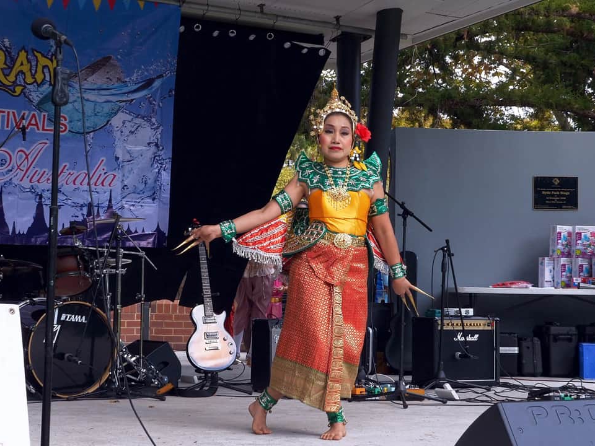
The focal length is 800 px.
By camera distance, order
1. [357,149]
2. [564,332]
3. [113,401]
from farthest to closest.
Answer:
[564,332] > [113,401] > [357,149]

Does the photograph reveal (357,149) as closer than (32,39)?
Yes

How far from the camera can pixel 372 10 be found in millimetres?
7588

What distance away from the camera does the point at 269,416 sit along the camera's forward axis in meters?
5.12

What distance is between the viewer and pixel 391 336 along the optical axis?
758cm

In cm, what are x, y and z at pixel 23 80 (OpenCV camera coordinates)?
(-231, -120, 672)

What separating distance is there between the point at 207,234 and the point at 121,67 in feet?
11.5

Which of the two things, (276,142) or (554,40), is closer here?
(276,142)

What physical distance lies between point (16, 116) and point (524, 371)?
17.5 feet

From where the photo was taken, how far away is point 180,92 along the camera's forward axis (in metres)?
7.40

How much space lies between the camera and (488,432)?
2.60 metres

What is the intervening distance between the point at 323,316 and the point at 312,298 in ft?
0.38

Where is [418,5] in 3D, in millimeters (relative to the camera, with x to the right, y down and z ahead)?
(1135, -2035, 7464)

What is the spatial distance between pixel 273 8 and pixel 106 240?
2772mm

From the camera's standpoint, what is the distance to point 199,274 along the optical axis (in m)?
7.46

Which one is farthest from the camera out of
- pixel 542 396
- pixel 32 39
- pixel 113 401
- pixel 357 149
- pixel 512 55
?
pixel 512 55

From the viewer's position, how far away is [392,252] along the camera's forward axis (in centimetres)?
463

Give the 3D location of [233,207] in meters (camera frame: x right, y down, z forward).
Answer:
(-0.61, -0.14, 7.58)

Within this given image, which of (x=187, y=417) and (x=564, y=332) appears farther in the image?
(x=564, y=332)

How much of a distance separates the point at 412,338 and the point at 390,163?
2.15m

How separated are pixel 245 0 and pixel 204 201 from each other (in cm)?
192

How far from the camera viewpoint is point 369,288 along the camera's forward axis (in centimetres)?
740

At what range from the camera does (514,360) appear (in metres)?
7.94
